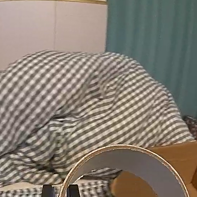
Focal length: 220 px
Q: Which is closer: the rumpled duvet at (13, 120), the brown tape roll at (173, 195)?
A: the brown tape roll
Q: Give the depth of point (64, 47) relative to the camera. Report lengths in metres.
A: 1.36 m
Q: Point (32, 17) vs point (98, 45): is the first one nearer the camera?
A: yes
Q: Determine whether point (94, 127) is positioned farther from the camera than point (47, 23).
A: no
